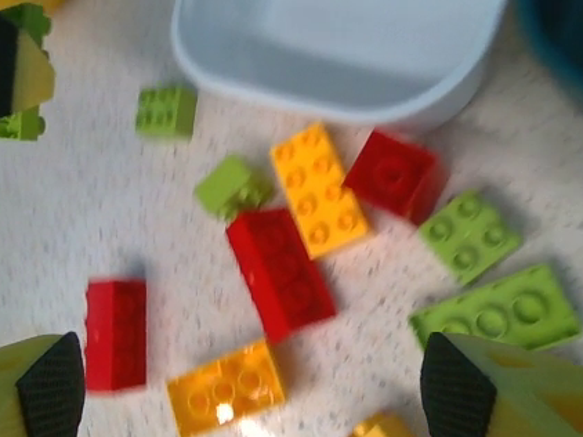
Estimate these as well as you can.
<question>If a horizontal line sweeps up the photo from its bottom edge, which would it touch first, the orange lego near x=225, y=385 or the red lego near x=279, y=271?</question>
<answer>the orange lego</answer>
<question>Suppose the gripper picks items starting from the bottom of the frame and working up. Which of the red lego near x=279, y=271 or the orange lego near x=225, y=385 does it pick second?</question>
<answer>the red lego</answer>
